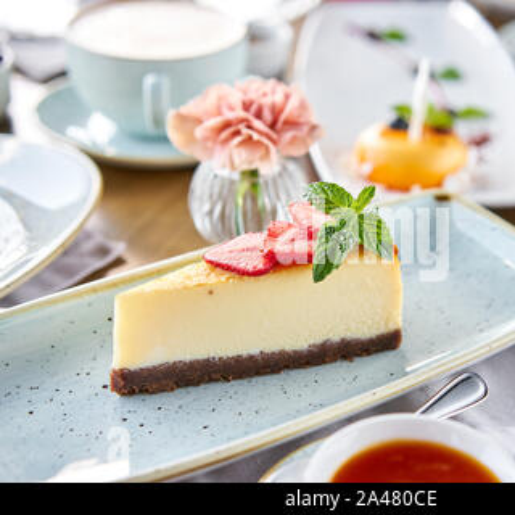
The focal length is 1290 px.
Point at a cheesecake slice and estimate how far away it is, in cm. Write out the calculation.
Pixel: (253, 313)
Edges: (115, 341), (401, 280)
Span in the image = √((401 - 115)² + (341 - 280)²) = 292 px
Actual span ≈ 11.4 cm
Depth = focal length × actual span / span in the image = 1290 × 11.4 / 292 = 50.4 cm
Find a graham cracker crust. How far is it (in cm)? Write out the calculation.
Pixel: (243, 366)
Edges: (111, 385), (401, 337)
Span in the image = √((401 - 111)² + (385 - 337)²) = 294 px
Actual span ≈ 11.5 cm
Depth = focal length × actual span / span in the image = 1290 × 11.5 / 294 = 50.5 cm
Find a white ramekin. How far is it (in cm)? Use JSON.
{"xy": [411, 432], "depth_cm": 43.8}
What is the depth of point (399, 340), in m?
0.523
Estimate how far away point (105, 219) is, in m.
0.610
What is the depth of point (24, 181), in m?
0.600
